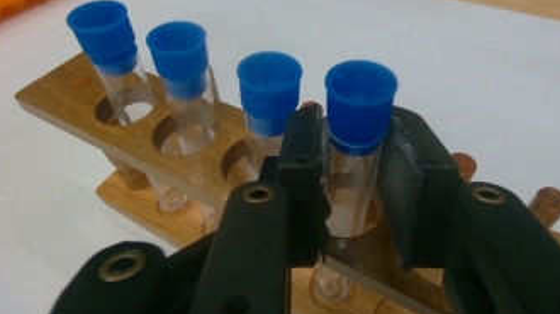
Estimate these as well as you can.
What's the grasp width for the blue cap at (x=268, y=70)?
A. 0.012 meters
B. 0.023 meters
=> A.
